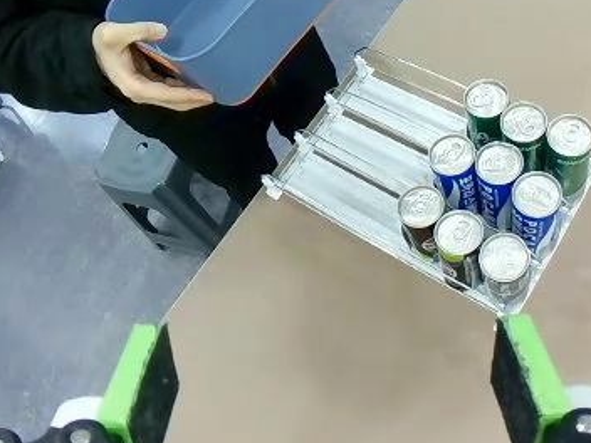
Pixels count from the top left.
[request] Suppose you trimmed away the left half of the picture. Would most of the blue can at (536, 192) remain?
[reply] yes
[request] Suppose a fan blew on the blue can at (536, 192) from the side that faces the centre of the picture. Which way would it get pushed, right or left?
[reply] right
